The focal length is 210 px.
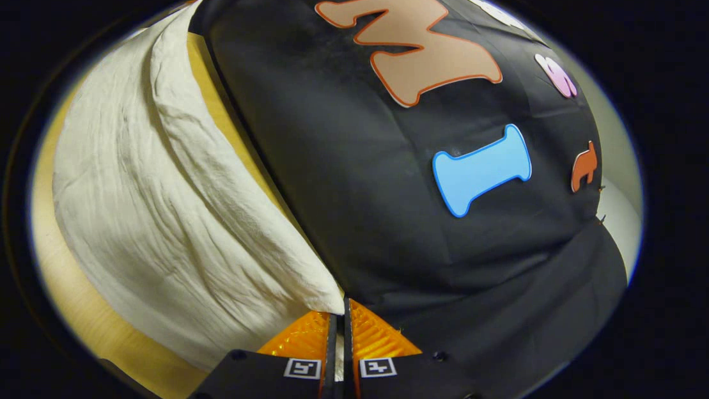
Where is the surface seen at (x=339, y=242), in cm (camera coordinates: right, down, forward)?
(-3.7, 12.0, 49.1)

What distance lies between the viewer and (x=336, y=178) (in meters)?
0.428

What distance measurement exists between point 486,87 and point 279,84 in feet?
1.500

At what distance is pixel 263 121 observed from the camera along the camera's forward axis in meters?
0.400

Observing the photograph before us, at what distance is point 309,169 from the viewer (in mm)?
428

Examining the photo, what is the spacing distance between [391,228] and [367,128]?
0.837ft

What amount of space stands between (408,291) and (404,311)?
113 millimetres

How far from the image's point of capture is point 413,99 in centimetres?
35.6

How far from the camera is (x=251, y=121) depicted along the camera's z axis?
40.7 centimetres

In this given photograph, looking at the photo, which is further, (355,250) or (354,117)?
(355,250)

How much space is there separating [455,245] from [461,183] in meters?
0.188

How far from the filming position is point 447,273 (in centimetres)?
52.3

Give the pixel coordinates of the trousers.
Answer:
[146,210]

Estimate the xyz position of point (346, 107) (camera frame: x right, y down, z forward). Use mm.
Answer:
(-13, -210, 372)

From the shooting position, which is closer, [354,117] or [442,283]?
[354,117]

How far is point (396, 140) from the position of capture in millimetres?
392

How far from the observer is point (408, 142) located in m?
0.394

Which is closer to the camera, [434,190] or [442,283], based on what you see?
[434,190]

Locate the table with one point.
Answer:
(82,312)
